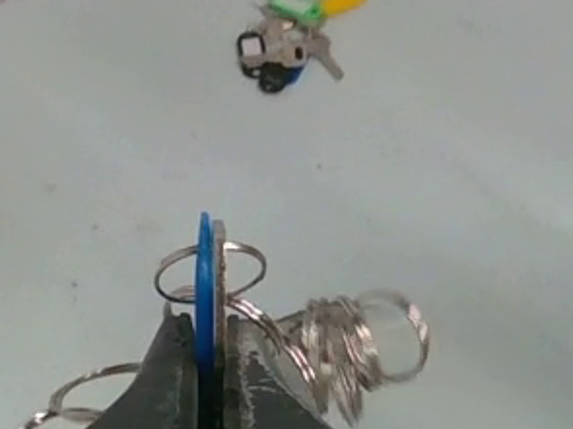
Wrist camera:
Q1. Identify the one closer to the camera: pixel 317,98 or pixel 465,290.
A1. pixel 465,290

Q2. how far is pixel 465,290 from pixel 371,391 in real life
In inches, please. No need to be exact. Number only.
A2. 4

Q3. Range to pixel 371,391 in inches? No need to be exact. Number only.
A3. 20

